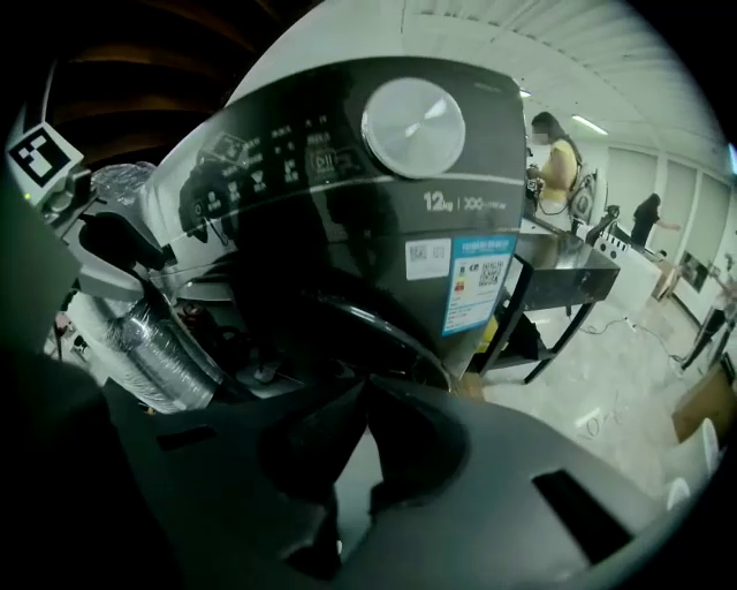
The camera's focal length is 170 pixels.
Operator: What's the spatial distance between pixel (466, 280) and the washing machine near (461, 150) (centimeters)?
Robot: Approximately 10.8 cm.
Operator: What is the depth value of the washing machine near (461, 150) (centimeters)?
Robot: Approximately 8.4 cm.
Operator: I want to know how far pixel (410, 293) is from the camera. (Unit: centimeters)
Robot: Approximately 15.9 cm.
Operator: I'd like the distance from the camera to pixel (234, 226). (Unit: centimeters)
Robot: Approximately 12.9 cm.
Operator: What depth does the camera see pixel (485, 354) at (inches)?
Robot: Approximately 24.6 in.
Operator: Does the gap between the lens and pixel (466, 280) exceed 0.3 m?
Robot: Nope.
